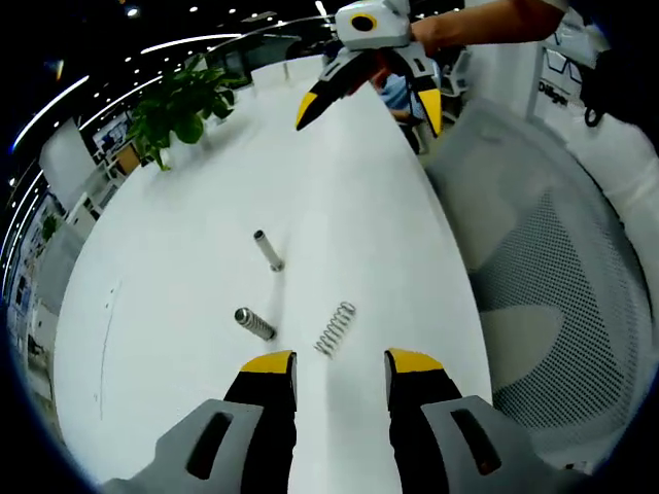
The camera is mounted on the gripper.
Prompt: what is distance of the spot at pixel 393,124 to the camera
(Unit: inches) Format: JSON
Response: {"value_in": 17.7}

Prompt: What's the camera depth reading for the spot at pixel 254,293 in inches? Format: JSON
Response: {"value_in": 9.1}

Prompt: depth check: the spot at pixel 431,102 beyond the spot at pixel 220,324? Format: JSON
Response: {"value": false}

